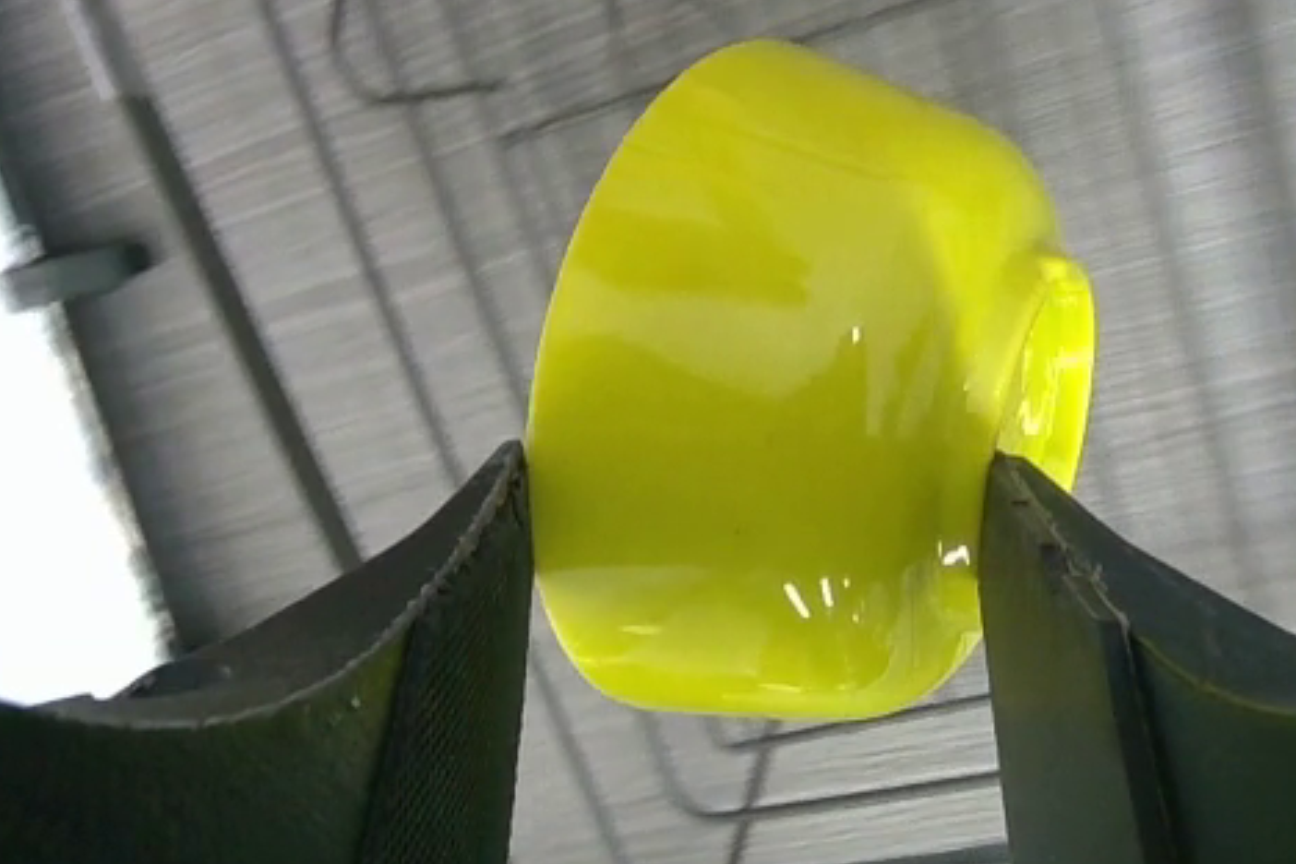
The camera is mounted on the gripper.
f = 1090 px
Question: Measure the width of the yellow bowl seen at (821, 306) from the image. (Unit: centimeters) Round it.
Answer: 6 cm.

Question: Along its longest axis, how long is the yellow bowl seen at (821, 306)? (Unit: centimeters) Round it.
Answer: 9 cm.

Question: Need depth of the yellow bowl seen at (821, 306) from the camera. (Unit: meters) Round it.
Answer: 0.13 m.

